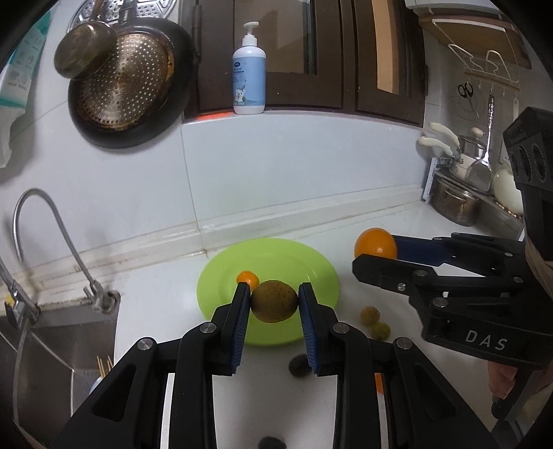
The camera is 259 mm above the work surface.
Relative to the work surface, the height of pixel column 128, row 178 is 178 mm.
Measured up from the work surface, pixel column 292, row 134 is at 207 mm.
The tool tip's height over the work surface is 157 mm.
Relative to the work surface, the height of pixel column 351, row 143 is 187 mm.
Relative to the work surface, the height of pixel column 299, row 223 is 16 mm.
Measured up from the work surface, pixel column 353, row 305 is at 0 mm.
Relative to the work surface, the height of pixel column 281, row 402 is 0 mm.
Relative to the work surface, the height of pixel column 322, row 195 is 67 mm.
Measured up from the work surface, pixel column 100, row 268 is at 19 mm.
